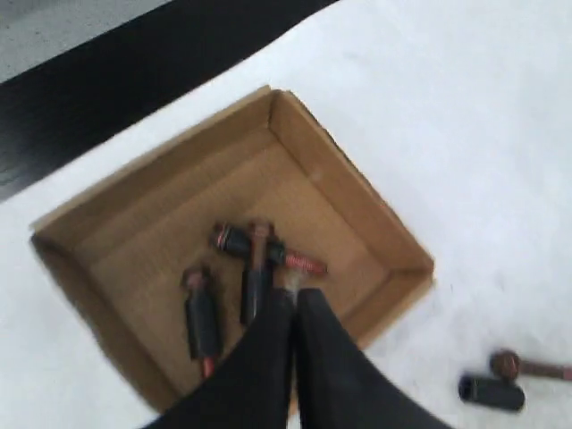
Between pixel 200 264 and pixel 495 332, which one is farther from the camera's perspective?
pixel 495 332

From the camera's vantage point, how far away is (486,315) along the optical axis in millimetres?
290

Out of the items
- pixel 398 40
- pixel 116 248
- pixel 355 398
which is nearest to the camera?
pixel 355 398

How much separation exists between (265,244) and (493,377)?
6.59 inches

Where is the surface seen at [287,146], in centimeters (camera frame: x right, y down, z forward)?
(0.0, -3.2, 28.7)

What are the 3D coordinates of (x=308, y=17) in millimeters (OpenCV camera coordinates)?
(16, -130, 325)

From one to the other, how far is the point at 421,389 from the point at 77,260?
0.215 meters

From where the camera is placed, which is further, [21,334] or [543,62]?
[543,62]

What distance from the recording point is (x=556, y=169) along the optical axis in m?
0.333

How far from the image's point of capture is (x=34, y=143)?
0.261 meters

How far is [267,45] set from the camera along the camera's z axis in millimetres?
312

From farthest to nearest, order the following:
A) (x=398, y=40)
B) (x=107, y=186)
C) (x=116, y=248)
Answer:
(x=398, y=40) > (x=116, y=248) > (x=107, y=186)

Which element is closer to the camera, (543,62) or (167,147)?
(167,147)

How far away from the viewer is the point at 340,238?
0.927ft

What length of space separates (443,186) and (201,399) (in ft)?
0.897

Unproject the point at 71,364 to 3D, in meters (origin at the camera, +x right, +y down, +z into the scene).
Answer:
(-0.114, 0.090, 0.236)

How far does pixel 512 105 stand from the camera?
341 mm

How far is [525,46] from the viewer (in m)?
0.360

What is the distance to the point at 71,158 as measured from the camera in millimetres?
263

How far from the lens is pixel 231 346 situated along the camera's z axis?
0.828 ft

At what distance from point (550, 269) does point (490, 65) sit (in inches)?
6.27

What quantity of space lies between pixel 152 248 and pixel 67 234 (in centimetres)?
4.5

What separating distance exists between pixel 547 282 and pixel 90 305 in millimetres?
290
